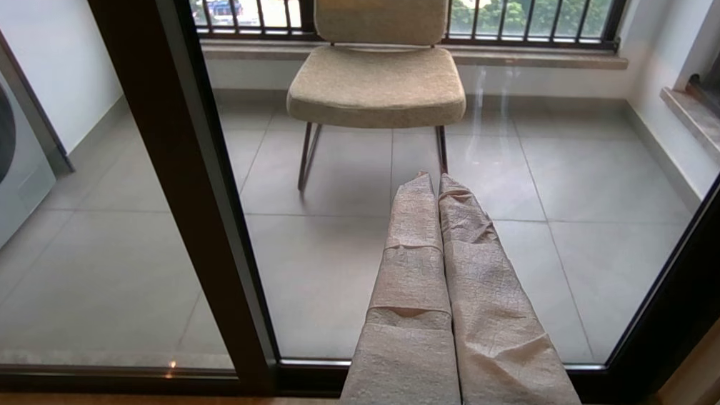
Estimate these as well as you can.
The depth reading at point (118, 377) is 1140 mm.
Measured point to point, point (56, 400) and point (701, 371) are 1430 mm apart.
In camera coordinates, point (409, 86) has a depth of 1521 mm.
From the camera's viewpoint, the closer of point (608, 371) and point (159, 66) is point (159, 66).
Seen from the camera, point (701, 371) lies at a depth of 838 mm.
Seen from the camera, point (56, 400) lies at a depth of 1146 mm.
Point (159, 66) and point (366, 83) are 984 mm apart.
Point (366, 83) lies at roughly 1534 mm from the camera.
